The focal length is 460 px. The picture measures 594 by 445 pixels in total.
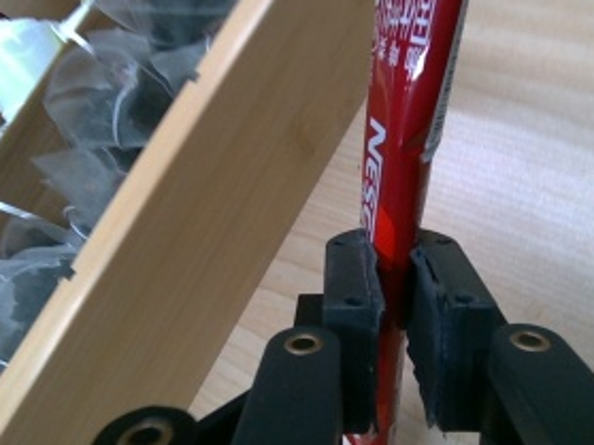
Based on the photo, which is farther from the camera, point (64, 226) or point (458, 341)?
point (64, 226)

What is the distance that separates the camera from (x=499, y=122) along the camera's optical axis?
178mm

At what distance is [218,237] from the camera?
0.17 metres

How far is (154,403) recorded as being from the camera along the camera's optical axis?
6.93 inches

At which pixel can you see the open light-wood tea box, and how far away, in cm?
[196, 222], 15.9 cm

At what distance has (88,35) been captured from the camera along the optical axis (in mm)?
174

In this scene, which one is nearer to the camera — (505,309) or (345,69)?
(505,309)

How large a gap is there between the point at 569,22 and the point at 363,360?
179mm

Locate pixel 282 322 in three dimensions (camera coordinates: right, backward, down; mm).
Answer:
(-6, -189, 41)

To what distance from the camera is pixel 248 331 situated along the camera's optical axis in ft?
0.64

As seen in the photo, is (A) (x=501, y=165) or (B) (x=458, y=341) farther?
(A) (x=501, y=165)

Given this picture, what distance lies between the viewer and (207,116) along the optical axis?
0.479 ft

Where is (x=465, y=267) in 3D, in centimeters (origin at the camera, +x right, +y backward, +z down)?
(3.2, -8.4, 0.8)

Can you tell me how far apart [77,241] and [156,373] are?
0.187 ft

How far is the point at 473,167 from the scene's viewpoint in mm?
176

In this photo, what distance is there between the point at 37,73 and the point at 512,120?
19.6cm

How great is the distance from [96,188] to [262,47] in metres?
0.08

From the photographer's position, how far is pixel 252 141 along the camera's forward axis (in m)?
0.16
